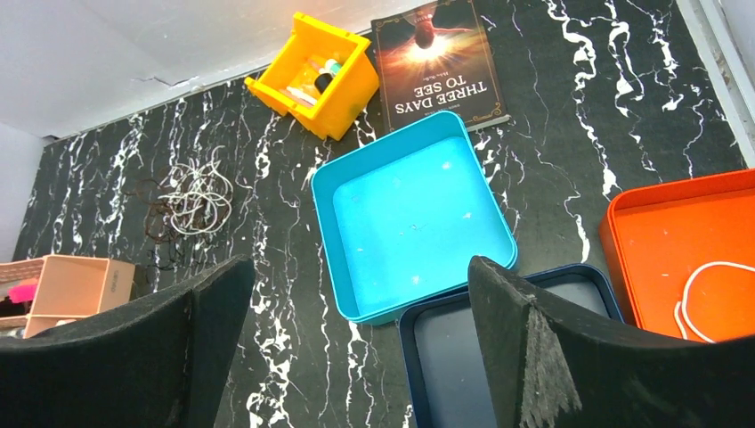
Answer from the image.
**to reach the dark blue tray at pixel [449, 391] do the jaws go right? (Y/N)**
Y

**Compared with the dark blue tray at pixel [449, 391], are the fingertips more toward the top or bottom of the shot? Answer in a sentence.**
The fingertips are nearer the top of the shot than the dark blue tray at pixel [449, 391].

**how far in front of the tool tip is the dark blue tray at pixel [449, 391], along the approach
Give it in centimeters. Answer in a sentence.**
The fingertips would draw even with the dark blue tray at pixel [449, 391] after a forward move of 2.8 centimeters.

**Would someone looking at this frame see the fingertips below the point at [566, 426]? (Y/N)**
N.

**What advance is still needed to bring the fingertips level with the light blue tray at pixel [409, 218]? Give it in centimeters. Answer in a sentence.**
The forward offset of the light blue tray at pixel [409, 218] from the gripper's fingertips along the approach axis is 20.5 centimeters.

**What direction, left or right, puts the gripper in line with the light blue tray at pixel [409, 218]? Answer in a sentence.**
Compared with the jaws, the light blue tray at pixel [409, 218] is off to the right.

